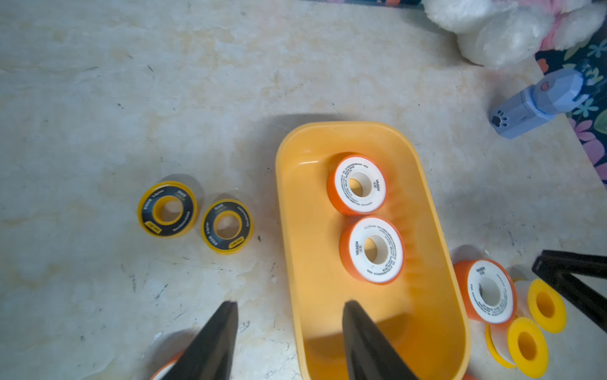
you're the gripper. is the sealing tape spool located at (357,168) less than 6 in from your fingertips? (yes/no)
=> No
